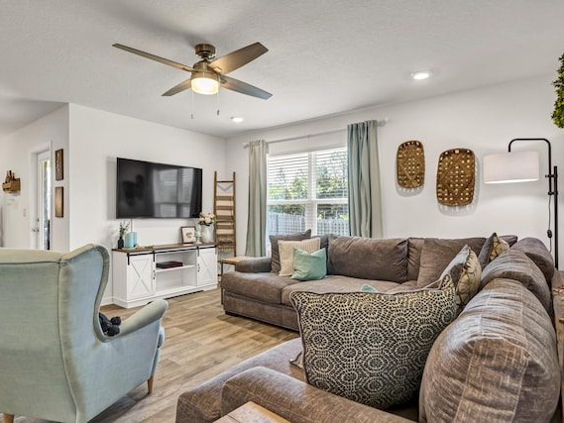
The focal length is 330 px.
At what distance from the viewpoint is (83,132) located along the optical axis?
4141 millimetres

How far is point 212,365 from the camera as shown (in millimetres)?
2618

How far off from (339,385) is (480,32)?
106 inches

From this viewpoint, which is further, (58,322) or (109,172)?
(109,172)

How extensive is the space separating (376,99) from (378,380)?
360 centimetres

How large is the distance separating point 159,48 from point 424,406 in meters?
2.95

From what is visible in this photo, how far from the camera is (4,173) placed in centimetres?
591

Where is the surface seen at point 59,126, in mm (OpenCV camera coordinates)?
(-2856, -1096, 4236)

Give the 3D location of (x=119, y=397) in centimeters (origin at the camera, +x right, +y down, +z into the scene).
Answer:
(-91, 105, 185)

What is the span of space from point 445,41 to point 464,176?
1614 mm

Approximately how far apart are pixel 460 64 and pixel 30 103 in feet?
15.9

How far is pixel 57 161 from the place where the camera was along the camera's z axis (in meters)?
4.26

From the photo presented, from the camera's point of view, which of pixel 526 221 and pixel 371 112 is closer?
pixel 526 221

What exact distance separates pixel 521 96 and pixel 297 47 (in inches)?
94.7

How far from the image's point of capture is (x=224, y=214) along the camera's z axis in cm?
578

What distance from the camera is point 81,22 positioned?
231 cm

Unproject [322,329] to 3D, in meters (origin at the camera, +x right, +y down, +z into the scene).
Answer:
(0.13, 0.36, 1.01)

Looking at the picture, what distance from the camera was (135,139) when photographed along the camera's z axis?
15.4ft

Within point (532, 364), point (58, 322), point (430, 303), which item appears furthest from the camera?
point (58, 322)

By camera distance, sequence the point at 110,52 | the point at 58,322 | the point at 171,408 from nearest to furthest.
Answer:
1. the point at 58,322
2. the point at 171,408
3. the point at 110,52

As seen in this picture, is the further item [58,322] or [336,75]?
[336,75]

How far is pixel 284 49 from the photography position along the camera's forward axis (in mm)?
2693

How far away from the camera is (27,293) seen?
4.79ft
